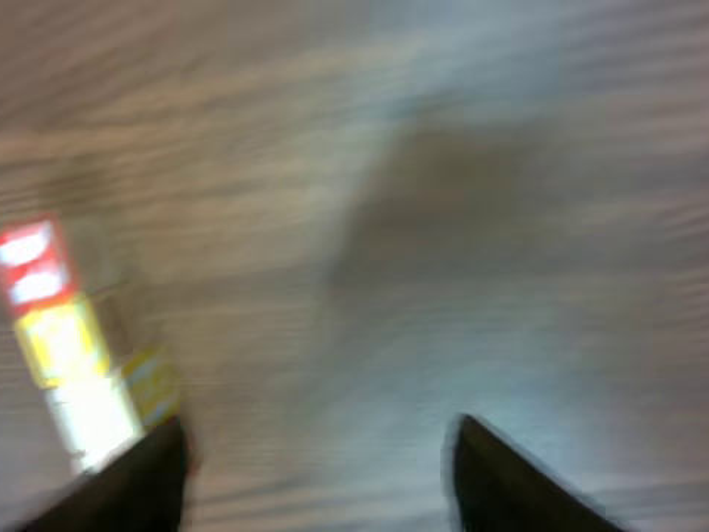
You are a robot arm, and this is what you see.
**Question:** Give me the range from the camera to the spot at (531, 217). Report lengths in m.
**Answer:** 0.158 m from the camera.

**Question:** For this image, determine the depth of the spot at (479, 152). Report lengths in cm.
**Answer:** Roughly 15.6 cm from the viewpoint.

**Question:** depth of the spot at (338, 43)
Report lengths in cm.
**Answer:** About 15.5 cm.

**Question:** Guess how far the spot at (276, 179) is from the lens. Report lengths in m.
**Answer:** Around 0.170 m.

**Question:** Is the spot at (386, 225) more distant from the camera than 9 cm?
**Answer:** yes

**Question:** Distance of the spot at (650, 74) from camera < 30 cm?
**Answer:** yes

